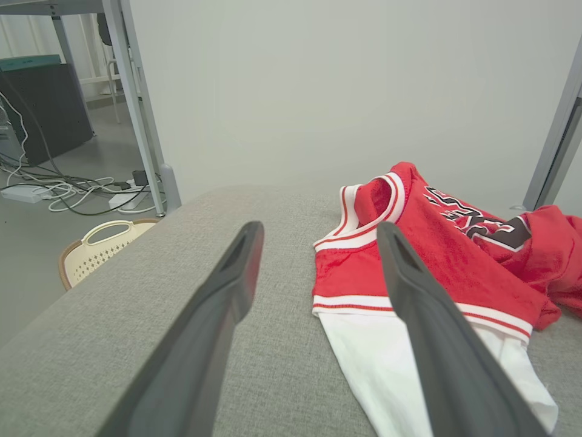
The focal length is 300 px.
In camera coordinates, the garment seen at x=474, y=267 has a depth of 22 cm.
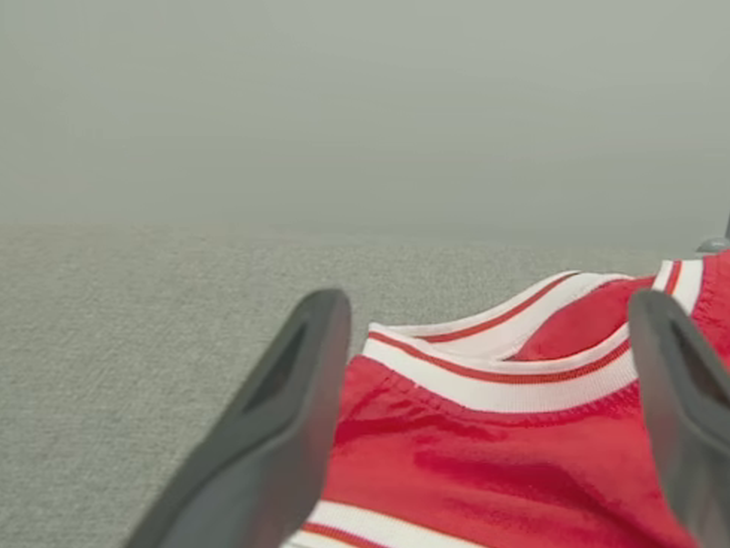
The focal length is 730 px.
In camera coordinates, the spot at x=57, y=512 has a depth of 26 cm.
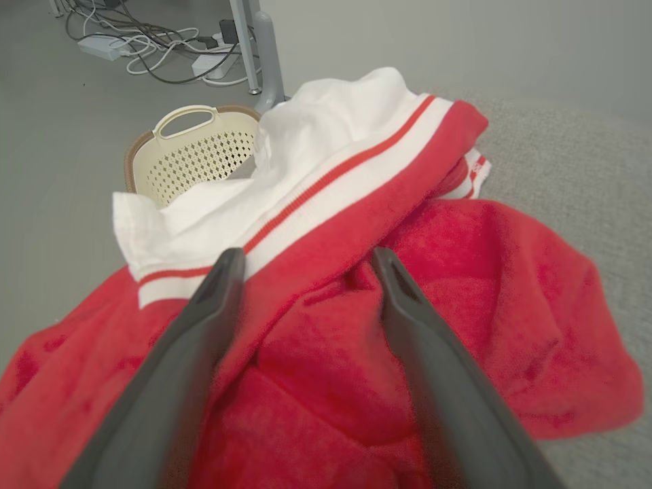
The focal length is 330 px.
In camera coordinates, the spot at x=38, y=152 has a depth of 88 cm.
